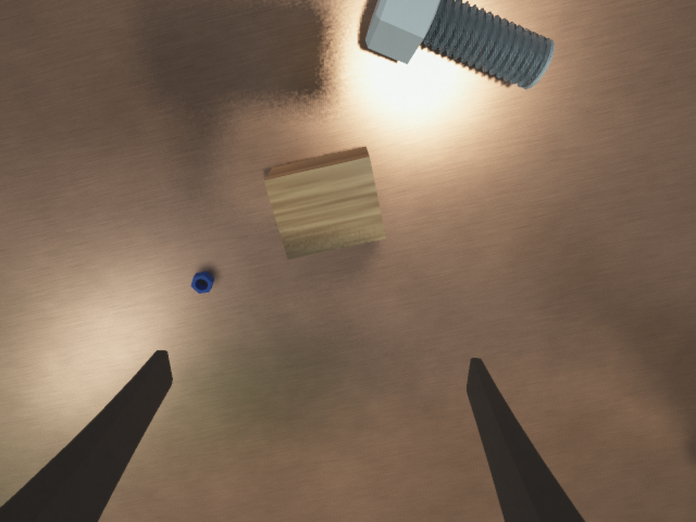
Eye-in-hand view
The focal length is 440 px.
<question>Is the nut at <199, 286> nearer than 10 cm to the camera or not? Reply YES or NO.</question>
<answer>NO</answer>
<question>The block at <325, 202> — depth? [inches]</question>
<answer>Approximately 7.3 in</answer>
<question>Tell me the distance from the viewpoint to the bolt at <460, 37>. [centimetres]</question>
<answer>Approximately 16.3 cm</answer>
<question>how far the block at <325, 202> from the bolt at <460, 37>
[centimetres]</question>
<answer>Approximately 8.1 cm</answer>
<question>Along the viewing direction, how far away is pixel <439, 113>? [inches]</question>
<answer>Approximately 7.7 in</answer>
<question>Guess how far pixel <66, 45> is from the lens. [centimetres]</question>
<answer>Approximately 18.3 cm</answer>
